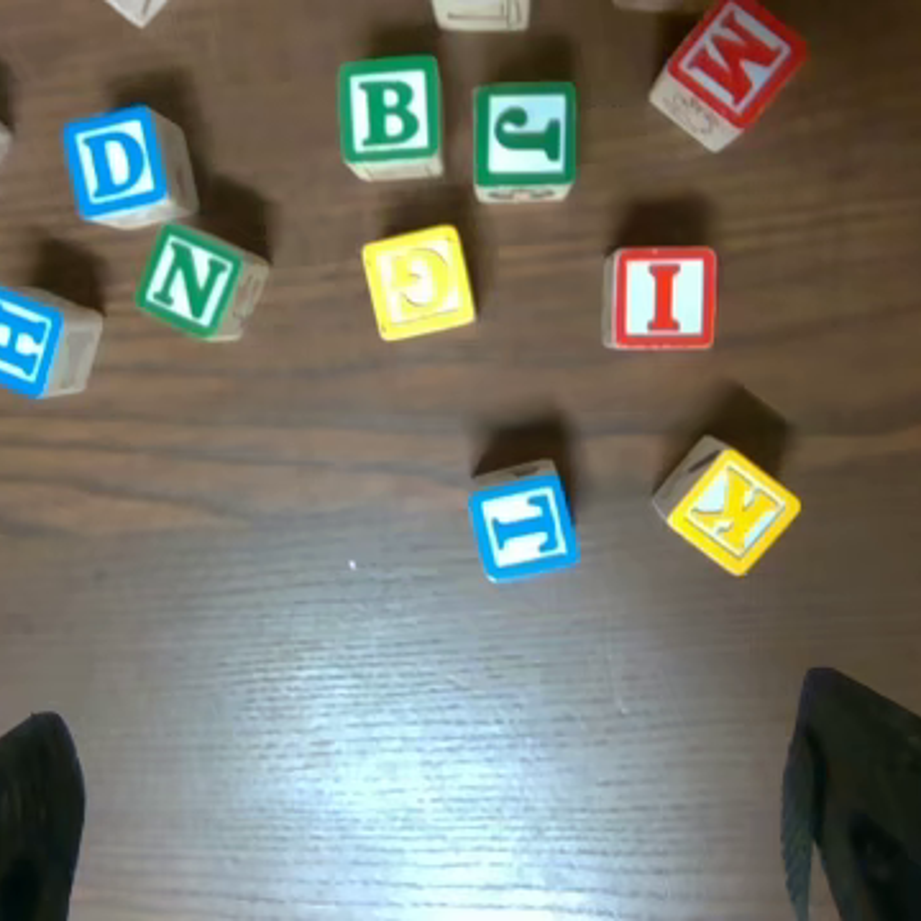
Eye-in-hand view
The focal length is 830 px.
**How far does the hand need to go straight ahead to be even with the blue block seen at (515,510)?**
16.3cm.

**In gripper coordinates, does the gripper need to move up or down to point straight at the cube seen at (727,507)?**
Down.

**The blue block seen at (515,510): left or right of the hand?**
Right.

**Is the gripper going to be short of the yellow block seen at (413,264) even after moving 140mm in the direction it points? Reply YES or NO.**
YES.

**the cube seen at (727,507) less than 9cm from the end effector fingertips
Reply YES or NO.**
NO.

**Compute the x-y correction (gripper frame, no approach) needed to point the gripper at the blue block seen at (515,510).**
Right 3.3cm, down 5.5cm.

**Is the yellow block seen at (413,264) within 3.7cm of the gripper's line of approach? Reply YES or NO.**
YES.

